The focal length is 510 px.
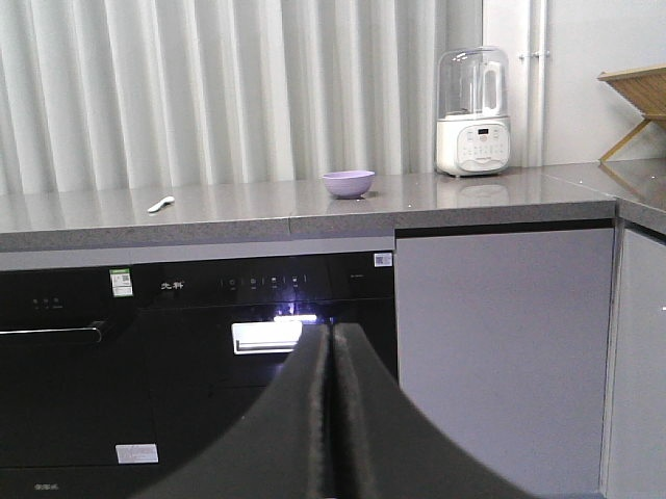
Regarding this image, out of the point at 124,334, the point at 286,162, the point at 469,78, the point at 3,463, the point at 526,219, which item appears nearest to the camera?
the point at 526,219

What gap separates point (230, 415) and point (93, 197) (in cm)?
82.4

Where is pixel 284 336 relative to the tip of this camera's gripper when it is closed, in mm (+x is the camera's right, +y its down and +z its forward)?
(-112, 208, 1068)

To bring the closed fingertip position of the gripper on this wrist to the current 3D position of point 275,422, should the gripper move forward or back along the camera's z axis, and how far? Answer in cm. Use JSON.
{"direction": "back", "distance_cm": 4.3}

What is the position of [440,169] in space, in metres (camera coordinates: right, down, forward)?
(0.331, -0.195, 1.595)

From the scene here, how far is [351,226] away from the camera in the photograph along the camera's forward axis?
110.6cm

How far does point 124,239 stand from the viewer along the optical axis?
1133 millimetres

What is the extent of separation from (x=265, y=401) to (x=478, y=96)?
1.557 m

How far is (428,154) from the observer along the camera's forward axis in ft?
5.625

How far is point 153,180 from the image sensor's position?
5.903ft

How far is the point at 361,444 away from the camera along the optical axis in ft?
0.238

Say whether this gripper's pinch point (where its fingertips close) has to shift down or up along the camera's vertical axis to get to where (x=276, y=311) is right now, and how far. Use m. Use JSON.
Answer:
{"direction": "down", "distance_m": 0.148}

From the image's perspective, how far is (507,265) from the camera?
3.688 feet

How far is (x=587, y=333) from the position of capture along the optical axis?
3.887ft

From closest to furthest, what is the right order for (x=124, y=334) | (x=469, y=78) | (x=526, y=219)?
(x=526, y=219), (x=124, y=334), (x=469, y=78)

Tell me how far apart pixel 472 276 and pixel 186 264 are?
63.2 centimetres

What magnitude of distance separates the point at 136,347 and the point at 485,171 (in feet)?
3.401

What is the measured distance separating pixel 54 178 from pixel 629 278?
176.3cm

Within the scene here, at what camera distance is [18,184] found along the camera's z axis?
5.938 feet

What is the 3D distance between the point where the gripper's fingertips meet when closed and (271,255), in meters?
1.028

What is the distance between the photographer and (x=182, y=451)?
4.165 ft

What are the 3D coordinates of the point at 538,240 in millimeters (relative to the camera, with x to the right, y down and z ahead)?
(437, 16, 1107)

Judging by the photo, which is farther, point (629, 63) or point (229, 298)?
point (629, 63)

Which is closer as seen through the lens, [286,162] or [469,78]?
[469,78]

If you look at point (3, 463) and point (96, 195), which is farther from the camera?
point (96, 195)

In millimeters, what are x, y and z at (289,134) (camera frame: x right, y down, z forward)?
(-142, -323, 1691)

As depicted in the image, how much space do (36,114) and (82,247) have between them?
0.890 m
